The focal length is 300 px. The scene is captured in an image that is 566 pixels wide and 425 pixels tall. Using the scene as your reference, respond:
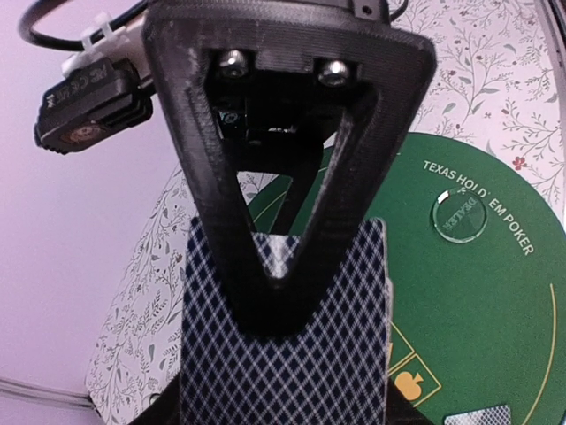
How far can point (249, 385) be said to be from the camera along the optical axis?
0.060 meters

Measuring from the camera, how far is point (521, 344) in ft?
0.630

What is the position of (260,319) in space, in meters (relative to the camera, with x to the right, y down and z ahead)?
(-0.005, 0.026, 0.067)

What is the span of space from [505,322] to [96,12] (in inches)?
31.45

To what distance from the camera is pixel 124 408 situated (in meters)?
0.417

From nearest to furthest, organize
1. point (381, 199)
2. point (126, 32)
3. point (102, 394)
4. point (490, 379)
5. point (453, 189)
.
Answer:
point (126, 32) → point (490, 379) → point (453, 189) → point (381, 199) → point (102, 394)

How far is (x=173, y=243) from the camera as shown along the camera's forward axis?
1.750 ft

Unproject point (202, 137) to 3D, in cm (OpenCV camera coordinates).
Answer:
(-1.5, -1.4, 5.7)

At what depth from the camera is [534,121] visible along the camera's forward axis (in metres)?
0.266

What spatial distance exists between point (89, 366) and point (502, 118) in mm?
887

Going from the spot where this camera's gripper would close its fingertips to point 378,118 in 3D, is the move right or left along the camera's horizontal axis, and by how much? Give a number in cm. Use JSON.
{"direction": "right", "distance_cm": 2.0}

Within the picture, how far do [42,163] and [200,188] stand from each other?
570 mm

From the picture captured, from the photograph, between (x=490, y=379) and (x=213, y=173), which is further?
(x=490, y=379)

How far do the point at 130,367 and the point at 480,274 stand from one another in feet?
1.843

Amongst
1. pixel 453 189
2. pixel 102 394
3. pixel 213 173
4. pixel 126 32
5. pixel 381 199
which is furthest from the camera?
pixel 102 394

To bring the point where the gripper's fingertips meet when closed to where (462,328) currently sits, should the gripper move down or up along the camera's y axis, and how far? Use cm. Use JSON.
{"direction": "down", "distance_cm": 6.1}

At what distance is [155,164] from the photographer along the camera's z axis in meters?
0.621

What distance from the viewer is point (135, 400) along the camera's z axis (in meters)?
0.411

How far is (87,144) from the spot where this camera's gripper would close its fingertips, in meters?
0.129

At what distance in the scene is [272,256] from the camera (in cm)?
7.1

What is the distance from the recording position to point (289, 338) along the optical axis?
66 millimetres

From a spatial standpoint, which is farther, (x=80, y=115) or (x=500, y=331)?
(x=500, y=331)

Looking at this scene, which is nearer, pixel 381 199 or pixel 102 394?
pixel 381 199

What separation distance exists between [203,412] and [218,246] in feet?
0.130

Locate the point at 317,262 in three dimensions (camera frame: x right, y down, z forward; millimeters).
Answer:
(8, 12, 67)

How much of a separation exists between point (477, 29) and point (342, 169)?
527mm

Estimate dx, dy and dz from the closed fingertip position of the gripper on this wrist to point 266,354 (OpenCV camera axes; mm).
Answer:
(-3, -19, -31)
